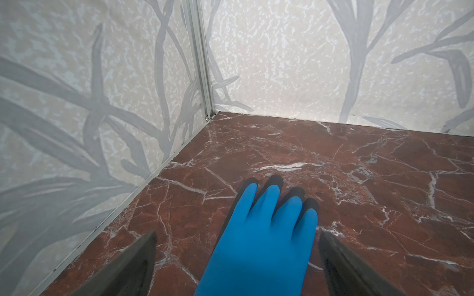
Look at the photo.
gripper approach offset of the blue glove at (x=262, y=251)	1.7 in.
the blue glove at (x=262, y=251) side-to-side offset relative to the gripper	Right: 1.1 in.
